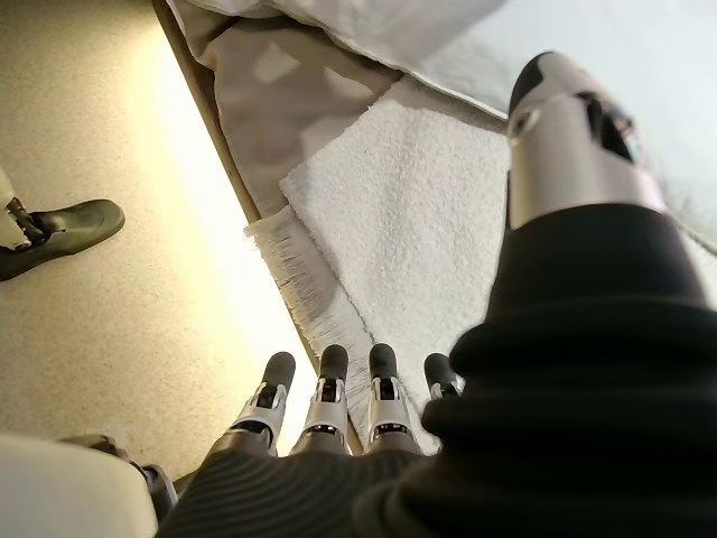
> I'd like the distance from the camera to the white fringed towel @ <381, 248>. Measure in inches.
around 13.2 in
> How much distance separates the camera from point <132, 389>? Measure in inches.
around 17.6 in
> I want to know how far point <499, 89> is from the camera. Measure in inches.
around 10.8 in
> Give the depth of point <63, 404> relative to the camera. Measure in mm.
around 415 mm
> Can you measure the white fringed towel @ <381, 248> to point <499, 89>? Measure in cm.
around 16.3 cm
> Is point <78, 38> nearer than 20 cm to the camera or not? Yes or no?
no
